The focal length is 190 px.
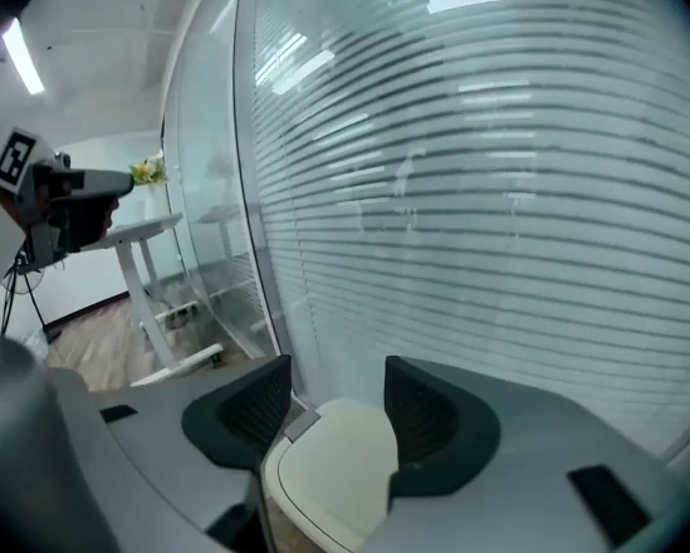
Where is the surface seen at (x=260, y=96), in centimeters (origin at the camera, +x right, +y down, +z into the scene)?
(-19.5, -40.6, 30.1)

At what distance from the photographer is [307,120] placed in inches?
10.36

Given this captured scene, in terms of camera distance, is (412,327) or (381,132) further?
(412,327)

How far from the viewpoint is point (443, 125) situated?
162 millimetres

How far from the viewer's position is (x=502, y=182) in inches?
5.93

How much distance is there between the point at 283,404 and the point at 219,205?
2.266 ft

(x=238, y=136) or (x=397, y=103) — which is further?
(x=238, y=136)

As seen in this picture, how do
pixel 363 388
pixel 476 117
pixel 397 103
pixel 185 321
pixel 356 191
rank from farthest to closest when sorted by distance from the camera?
1. pixel 185 321
2. pixel 363 388
3. pixel 356 191
4. pixel 397 103
5. pixel 476 117

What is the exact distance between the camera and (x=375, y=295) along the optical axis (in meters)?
0.319

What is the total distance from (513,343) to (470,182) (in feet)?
0.704

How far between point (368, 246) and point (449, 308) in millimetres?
149

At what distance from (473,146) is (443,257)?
136mm

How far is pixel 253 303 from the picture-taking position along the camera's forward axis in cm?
60.3

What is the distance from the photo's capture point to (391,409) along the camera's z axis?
88 mm

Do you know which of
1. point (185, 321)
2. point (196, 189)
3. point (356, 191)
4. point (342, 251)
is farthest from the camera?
point (185, 321)

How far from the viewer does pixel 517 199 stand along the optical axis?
0.147 metres

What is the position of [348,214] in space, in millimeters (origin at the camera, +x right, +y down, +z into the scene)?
(6, -99, 292)

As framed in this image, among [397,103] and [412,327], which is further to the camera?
[412,327]

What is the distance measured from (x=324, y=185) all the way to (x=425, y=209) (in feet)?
0.570

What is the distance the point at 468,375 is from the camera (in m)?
0.064

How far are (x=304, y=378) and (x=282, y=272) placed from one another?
0.391 metres

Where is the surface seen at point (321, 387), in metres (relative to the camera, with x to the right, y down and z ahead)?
(-0.075, 0.354, 0.564)

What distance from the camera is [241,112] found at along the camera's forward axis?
328 mm
